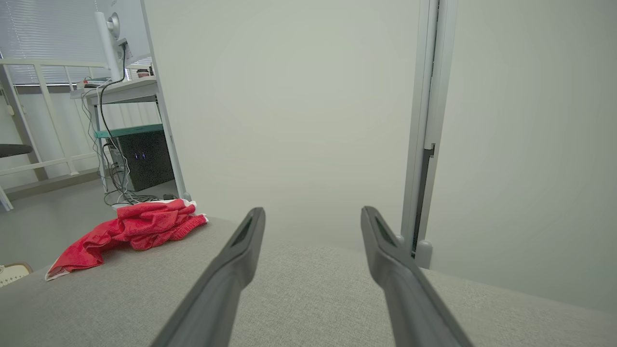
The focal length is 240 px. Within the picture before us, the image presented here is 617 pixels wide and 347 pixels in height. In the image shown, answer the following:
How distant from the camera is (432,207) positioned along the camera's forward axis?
0.59 m

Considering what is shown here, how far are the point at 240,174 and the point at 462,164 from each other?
70.9 centimetres

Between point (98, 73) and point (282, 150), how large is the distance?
8.234 ft

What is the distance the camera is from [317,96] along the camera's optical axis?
0.66 meters

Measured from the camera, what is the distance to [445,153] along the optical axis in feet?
1.78

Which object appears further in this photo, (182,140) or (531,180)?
(182,140)

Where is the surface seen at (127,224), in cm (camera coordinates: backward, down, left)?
(-39.8, 5.6, 30.8)

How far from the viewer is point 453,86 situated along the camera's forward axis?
499 mm

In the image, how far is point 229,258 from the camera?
3.03 inches

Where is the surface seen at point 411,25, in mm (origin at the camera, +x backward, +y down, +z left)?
(-507, -362, -226)

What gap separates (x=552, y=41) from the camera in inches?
15.74

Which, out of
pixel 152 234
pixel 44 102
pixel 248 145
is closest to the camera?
pixel 152 234

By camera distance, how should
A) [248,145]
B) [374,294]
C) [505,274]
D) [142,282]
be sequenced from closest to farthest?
[374,294] → [142,282] → [505,274] → [248,145]

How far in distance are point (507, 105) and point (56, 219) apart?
2843mm

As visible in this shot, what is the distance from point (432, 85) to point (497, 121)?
6.09 inches

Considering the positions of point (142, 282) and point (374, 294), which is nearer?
point (374, 294)

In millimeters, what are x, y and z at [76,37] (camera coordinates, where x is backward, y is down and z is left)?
(-1976, -1363, 2042)

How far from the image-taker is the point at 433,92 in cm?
52.4

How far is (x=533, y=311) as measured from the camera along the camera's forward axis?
0.859 feet

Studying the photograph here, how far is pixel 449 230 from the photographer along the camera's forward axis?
586 mm

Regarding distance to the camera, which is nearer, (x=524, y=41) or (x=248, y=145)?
(x=524, y=41)

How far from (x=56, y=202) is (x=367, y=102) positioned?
255.4 cm

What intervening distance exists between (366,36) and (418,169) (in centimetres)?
34.3
